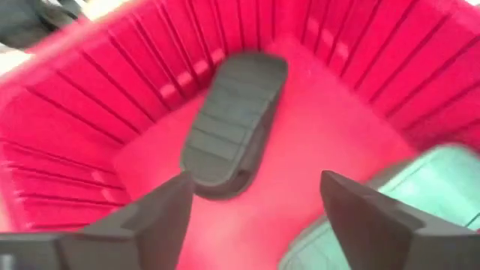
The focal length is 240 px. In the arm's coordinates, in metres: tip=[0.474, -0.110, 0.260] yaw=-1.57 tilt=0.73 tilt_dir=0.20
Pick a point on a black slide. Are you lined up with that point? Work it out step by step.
Black slide: at (233, 119)
Spot straight below the gripper: (276, 210)
Gap right in the image ≈ -0.047 m
Gap up in the image ≈ 0.105 m
Image right, in the arm's axes = (cos(yaw), sin(yaw)) = (cos(-1.57), sin(-1.57)) = (0.001, -1.000)
Image up, in the arm's axes = (-sin(yaw), cos(yaw)) = (1.000, 0.001)
Move = gap right × image right + gap up × image up = -0.047 × (0.001, -1.000) + 0.105 × (1.000, 0.001) = (0.105, 0.047) m
New position = tip + move = (0.474, -0.110) + (0.105, 0.047) = (0.579, -0.063) m
Length of the move = √(0.105² + 0.047²) = 0.115 m
Lined up (within 0.02 m)? 0.115 ≥ 0.02, so no
